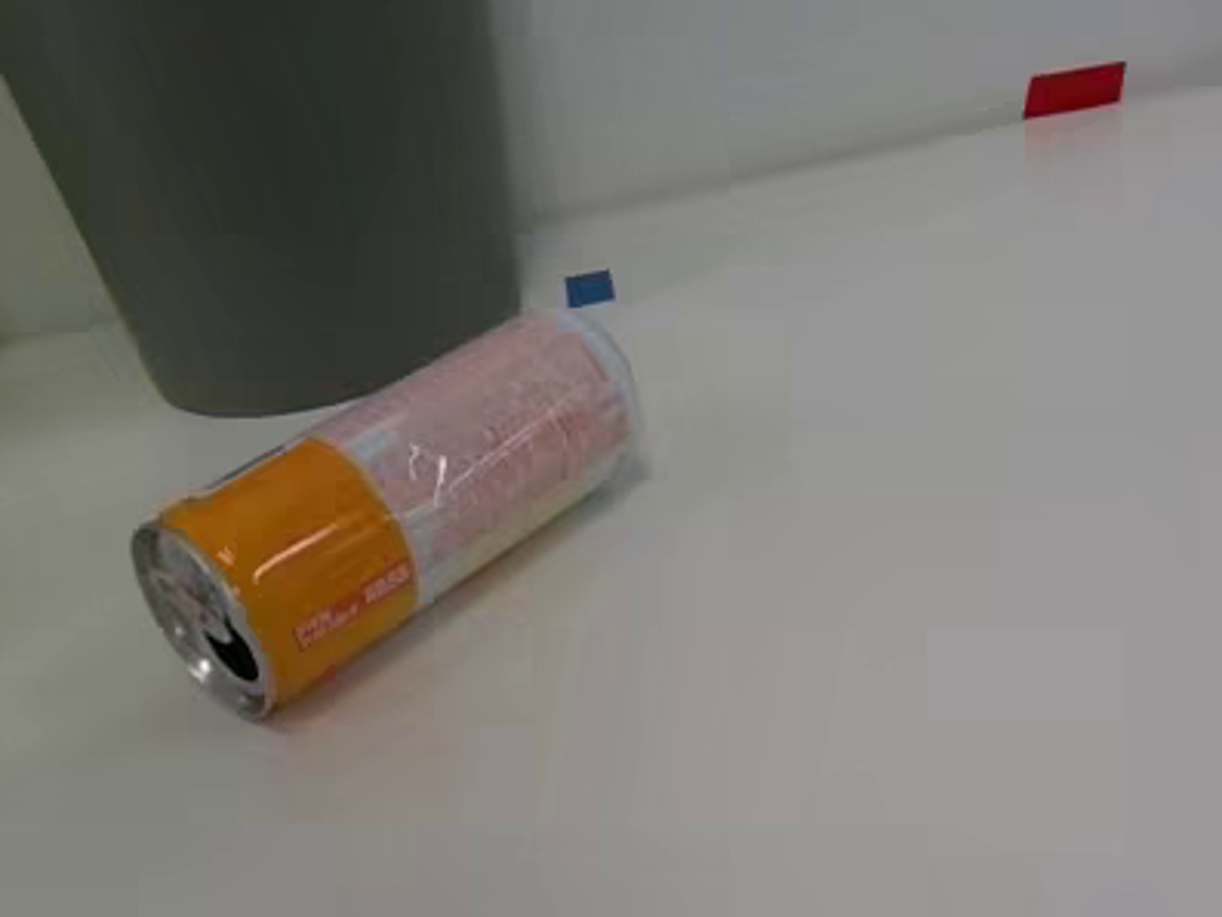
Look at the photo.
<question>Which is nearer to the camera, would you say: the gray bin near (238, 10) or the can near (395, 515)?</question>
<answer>the can</answer>
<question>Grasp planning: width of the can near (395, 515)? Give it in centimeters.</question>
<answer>5.1 cm</answer>
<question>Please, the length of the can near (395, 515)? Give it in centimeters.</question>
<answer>13.6 cm</answer>
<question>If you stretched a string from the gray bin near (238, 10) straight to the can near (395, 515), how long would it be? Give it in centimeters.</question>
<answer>19.0 cm</answer>
